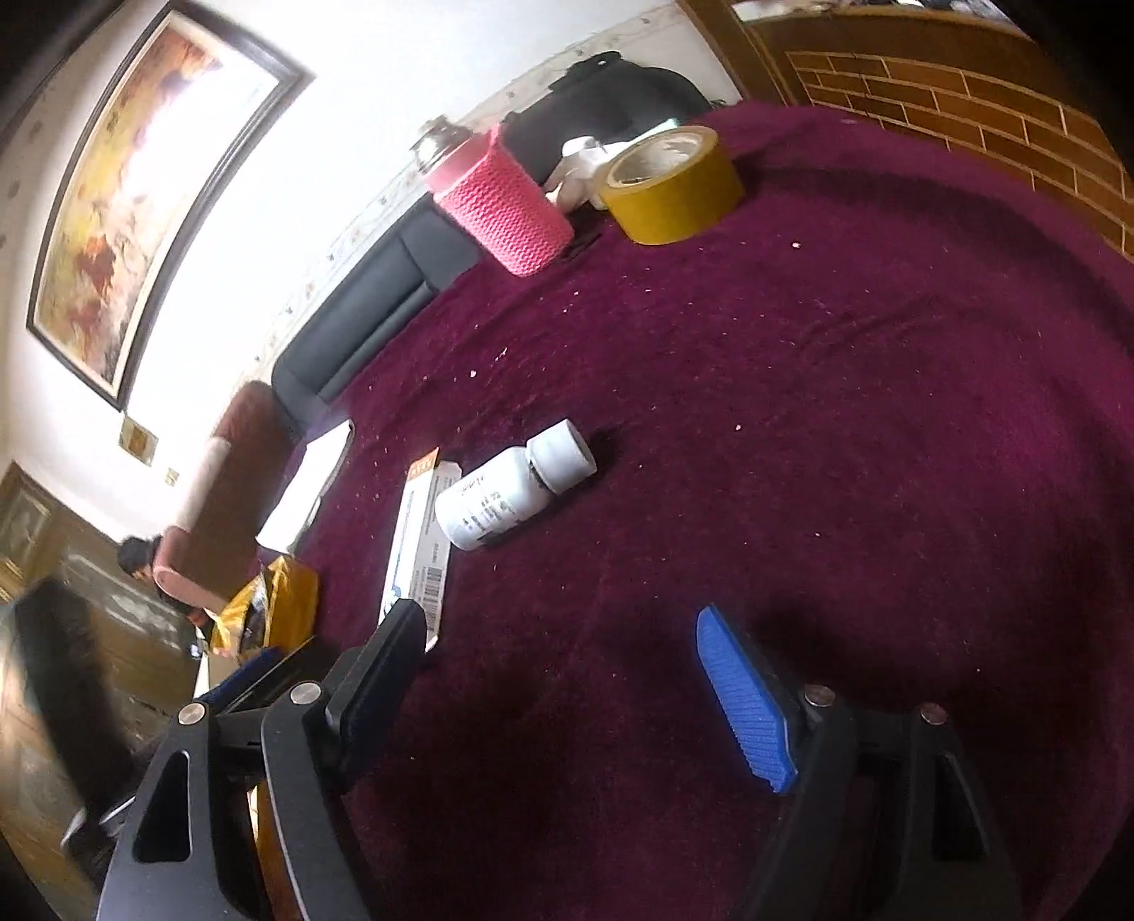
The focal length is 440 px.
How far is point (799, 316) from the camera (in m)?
0.17
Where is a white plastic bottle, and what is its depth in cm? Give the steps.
Pixel: (517, 484)
Edges: (444, 531), (584, 440)
Apparent span = sqrt((584 - 444)^2 + (531 - 440)^2) = 167 px
True span: about 8.2 cm
Distance from the camera = focal length * true span / apparent span = 440 * 8.2 / 167 = 21.6 cm
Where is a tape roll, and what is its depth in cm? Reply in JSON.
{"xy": [675, 183], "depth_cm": 23.2}
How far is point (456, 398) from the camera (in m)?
0.35
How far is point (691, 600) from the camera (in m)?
0.15
